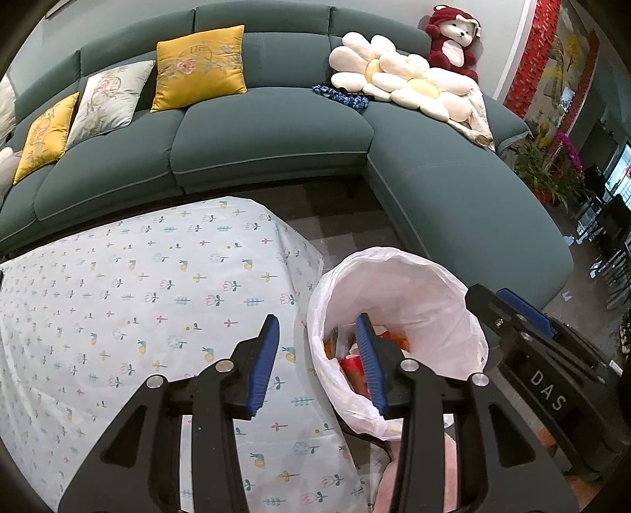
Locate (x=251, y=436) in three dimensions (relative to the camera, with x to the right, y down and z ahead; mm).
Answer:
(-70, 194, 201)

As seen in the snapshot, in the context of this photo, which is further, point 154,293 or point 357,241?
point 357,241

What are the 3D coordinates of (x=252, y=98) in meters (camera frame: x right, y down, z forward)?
(-0.249, -0.607, 0.771)

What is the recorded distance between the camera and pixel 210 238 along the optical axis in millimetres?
347

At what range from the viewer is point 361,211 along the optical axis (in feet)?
3.504

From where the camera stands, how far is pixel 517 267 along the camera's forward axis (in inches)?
18.59

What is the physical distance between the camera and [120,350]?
22.4cm

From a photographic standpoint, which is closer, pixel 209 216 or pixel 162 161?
pixel 209 216

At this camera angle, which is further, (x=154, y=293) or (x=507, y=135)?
(x=507, y=135)

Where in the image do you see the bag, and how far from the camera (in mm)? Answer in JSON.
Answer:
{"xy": [414, 261], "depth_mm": 335}

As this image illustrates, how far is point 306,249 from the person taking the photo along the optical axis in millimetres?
492

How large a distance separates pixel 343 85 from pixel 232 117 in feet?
1.926

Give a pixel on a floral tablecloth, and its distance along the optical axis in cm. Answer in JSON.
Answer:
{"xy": [137, 296], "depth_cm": 27.3}

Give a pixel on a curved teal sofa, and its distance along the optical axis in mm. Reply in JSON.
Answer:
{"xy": [267, 138], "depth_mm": 685}

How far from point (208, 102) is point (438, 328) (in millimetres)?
1043

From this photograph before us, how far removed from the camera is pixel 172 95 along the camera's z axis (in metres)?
0.711

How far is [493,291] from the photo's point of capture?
0.439 m

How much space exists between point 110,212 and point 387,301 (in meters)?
0.939

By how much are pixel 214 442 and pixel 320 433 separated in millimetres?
221

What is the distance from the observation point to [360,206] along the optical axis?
3.572 feet
